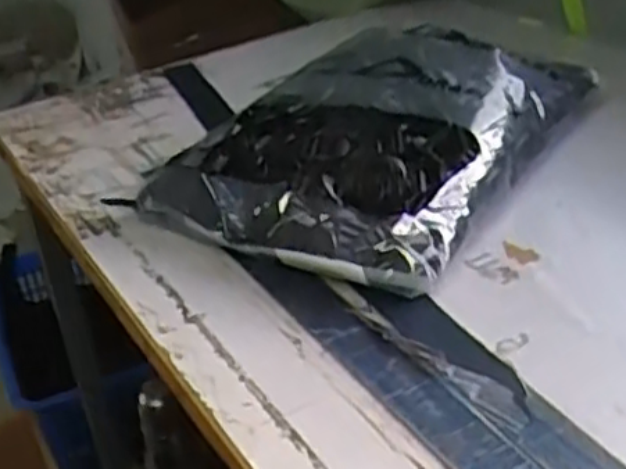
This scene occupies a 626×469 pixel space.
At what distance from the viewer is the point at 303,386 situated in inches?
20.95

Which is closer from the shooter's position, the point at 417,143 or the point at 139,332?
the point at 139,332

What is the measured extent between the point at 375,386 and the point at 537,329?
0.12 m

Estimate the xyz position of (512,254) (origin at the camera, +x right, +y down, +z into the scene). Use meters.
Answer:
(0.148, 0.015, 0.629)

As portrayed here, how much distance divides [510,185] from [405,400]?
24.1 centimetres

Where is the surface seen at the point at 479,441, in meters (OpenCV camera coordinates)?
(0.093, 0.116, 0.476)

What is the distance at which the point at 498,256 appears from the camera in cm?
63.0

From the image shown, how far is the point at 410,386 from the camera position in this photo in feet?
1.70

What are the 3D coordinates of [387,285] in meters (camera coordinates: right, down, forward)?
(0.051, 0.034, 0.575)

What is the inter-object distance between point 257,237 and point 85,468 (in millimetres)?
730

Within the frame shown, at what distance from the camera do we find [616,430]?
477mm

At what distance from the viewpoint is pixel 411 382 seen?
52.3 centimetres

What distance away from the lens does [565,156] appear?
739 mm

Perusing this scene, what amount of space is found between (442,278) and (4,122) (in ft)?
1.88

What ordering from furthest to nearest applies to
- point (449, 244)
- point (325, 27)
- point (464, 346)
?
point (325, 27)
point (449, 244)
point (464, 346)

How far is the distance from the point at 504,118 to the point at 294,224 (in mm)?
225

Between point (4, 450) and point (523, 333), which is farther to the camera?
point (4, 450)

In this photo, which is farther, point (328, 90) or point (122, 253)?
point (328, 90)

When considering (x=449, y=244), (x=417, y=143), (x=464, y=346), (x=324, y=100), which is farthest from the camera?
(x=324, y=100)

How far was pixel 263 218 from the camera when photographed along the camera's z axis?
631mm

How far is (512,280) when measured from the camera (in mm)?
601

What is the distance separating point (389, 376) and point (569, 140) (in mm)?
335

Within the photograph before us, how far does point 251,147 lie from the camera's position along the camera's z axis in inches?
27.72
